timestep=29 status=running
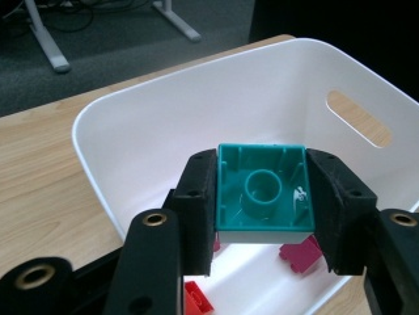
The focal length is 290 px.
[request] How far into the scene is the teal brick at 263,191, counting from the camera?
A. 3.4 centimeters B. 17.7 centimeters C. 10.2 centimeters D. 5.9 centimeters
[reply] C
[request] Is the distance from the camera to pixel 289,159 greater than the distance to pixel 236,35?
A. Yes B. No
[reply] B
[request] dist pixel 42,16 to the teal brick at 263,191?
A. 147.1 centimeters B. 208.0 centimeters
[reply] B
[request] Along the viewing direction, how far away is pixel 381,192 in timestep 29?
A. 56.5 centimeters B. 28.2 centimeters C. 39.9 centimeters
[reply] B
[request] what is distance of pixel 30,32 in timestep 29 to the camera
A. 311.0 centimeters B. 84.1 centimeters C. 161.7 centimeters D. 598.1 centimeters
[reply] C
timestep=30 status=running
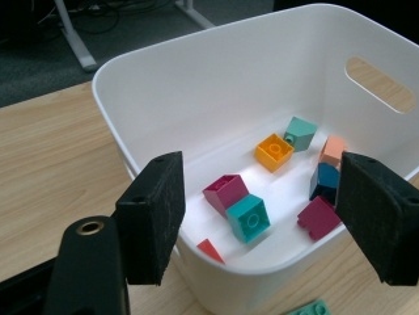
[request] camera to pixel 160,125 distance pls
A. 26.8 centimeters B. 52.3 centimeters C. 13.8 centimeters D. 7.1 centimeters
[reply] A
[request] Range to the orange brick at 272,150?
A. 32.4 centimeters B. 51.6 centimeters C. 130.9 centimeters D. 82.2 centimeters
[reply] A
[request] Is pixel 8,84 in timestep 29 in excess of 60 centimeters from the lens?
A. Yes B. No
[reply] A
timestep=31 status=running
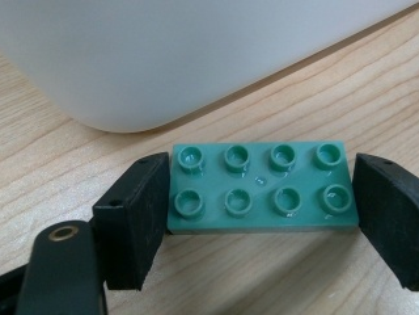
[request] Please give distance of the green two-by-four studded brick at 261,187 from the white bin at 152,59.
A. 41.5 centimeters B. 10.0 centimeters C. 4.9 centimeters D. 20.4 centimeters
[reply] C
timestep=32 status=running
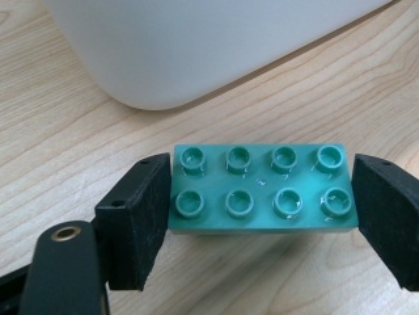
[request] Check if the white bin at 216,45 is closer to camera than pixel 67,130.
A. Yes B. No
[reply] A
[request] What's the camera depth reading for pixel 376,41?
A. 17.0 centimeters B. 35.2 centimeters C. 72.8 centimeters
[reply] A
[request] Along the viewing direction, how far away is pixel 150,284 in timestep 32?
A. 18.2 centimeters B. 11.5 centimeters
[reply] B
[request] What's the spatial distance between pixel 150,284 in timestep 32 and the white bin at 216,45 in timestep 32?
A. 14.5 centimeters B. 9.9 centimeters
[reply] B
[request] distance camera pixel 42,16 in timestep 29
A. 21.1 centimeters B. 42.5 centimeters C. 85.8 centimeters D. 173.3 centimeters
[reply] D
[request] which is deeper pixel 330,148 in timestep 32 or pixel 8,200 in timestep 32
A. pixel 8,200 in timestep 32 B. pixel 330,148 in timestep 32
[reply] A
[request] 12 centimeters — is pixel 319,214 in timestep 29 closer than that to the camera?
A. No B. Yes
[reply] B
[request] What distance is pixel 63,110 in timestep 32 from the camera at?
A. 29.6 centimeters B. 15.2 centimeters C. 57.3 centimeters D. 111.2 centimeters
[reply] B
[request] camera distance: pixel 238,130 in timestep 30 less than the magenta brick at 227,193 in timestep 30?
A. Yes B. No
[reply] B
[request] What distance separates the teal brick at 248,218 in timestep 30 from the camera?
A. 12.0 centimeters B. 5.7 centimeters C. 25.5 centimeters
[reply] C
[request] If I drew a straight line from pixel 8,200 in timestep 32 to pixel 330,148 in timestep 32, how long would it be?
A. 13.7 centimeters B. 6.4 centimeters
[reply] A
